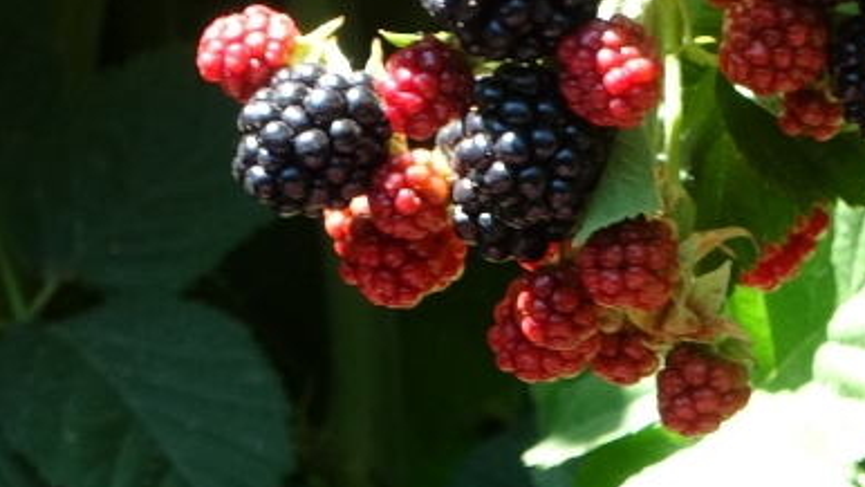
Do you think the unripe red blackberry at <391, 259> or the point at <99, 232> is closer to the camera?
the unripe red blackberry at <391, 259>
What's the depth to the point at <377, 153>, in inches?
12 inches
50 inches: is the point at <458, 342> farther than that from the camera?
no
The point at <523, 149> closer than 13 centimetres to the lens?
no
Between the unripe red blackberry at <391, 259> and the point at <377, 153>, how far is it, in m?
0.01 metres
